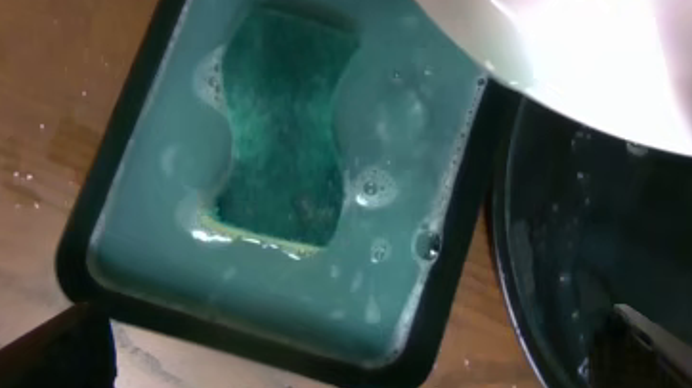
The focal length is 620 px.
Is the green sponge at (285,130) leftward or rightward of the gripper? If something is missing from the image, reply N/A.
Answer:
left
